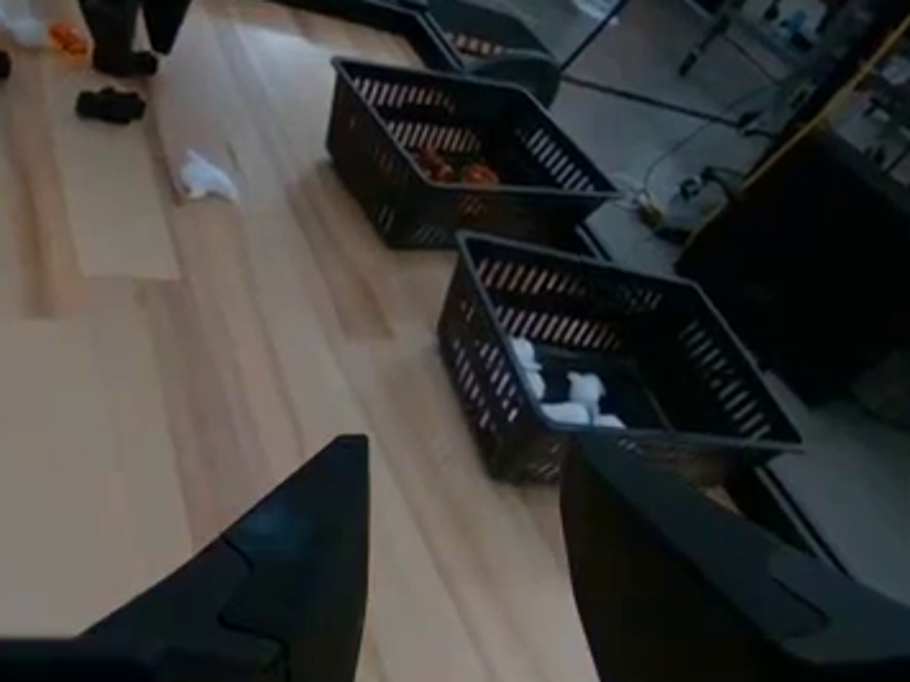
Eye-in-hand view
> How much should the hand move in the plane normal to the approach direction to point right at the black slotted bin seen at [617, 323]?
113 millimetres to the right and 101 millimetres down
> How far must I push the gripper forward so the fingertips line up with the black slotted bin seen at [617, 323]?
approx. 319 millimetres
